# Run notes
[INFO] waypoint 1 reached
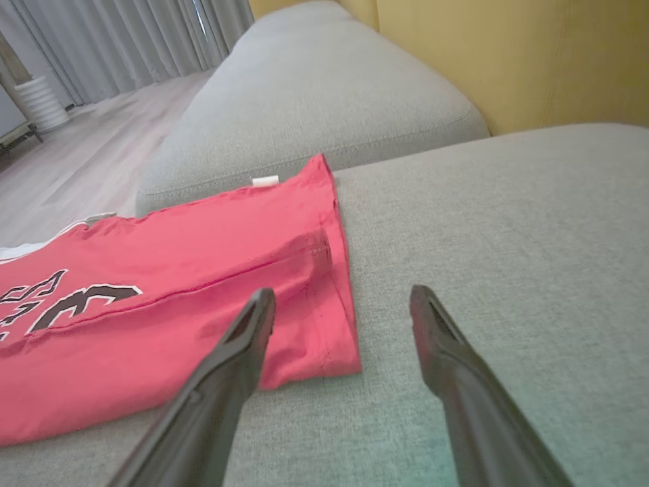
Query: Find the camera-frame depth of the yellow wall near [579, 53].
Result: I'd estimate 377 millimeters.
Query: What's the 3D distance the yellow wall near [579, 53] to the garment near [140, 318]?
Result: approx 512 millimeters
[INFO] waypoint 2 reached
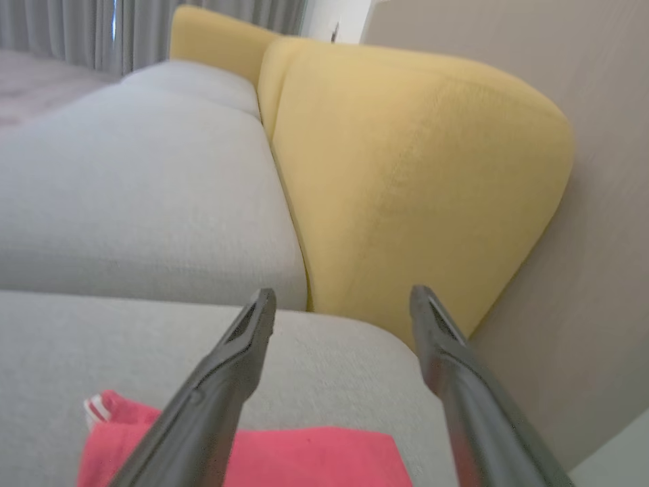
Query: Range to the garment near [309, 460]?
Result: Its depth is about 195 millimeters.
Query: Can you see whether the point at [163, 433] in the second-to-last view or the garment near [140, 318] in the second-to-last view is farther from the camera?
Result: The garment near [140, 318] in the second-to-last view is deeper.
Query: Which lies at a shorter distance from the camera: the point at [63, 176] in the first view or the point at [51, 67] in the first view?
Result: The point at [63, 176] in the first view is closest.
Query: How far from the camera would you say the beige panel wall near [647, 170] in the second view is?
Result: Estimated at 406 millimeters.
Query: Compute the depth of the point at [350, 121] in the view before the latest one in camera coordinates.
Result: Roughly 487 millimeters.
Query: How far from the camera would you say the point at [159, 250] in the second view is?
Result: Roughly 452 millimeters.
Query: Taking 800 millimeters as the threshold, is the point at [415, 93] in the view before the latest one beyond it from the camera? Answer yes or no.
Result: No
